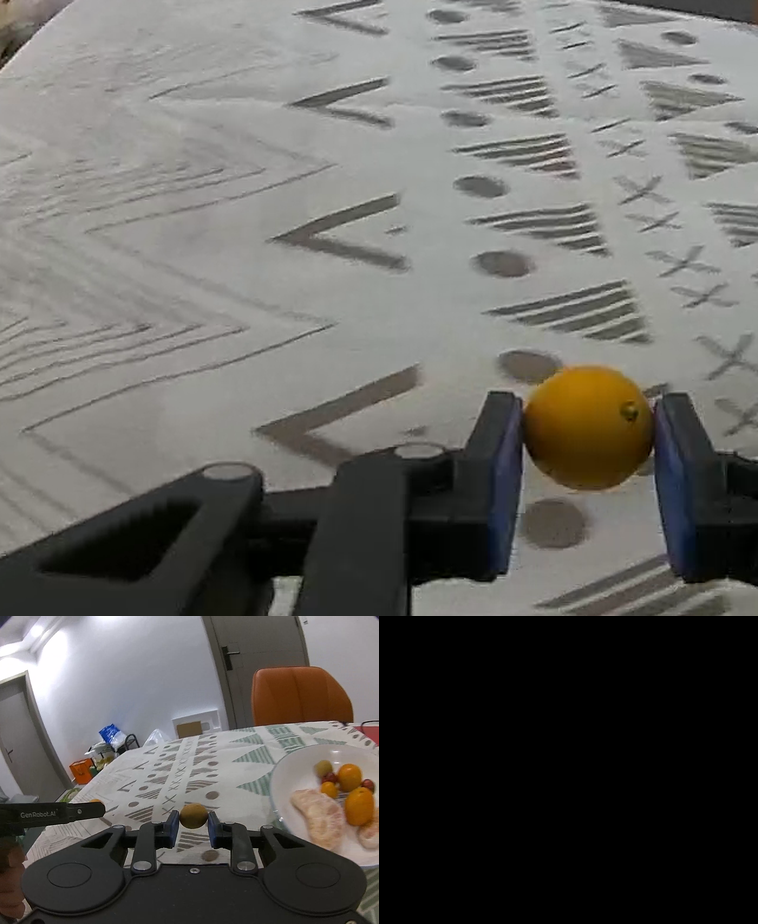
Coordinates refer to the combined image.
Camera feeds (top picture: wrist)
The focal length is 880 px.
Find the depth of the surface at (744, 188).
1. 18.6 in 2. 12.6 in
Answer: 2. 12.6 in
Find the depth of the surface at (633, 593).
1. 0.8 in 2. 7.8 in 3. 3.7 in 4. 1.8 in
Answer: 2. 7.8 in
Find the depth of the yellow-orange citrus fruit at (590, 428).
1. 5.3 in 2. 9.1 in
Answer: 1. 5.3 in
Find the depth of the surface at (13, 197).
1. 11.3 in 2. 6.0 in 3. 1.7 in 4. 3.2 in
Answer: 1. 11.3 in
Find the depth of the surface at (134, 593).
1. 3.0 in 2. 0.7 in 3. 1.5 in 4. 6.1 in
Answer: 1. 3.0 in
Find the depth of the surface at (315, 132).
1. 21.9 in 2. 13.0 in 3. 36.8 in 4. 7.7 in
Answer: 2. 13.0 in
